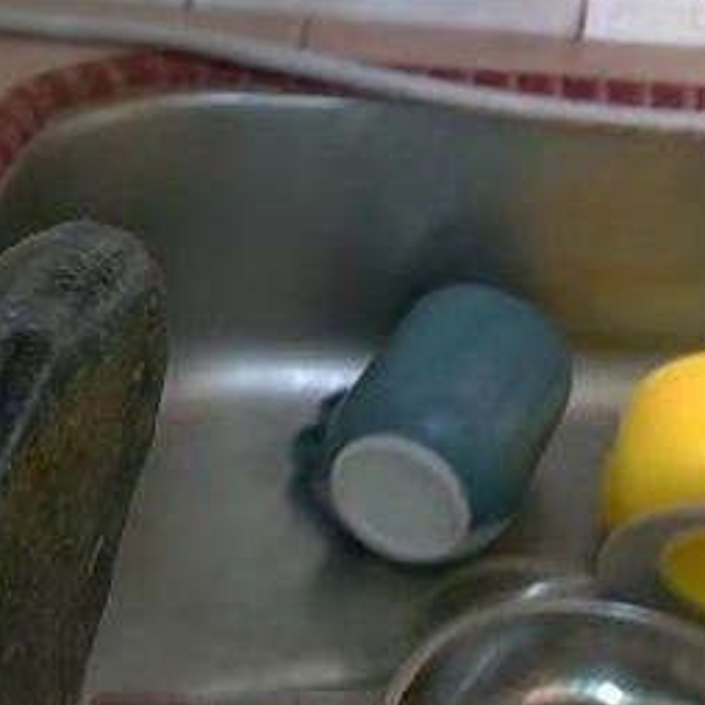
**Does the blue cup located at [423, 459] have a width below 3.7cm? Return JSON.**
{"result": false}

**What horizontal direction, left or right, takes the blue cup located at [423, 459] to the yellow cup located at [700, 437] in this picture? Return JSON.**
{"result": "right"}

